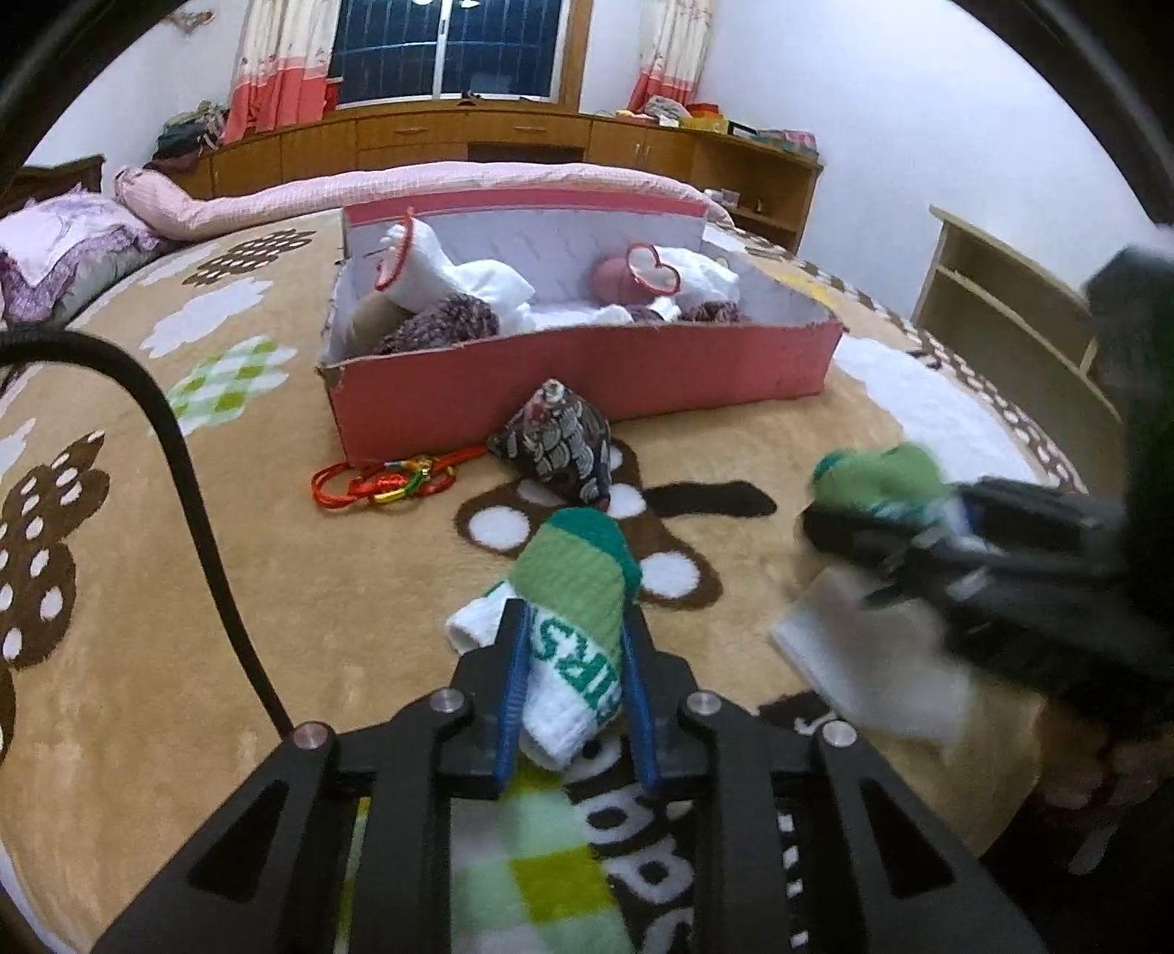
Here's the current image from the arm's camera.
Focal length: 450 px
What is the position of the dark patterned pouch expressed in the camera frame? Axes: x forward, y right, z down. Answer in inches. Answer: 6.1, -0.1, -0.8
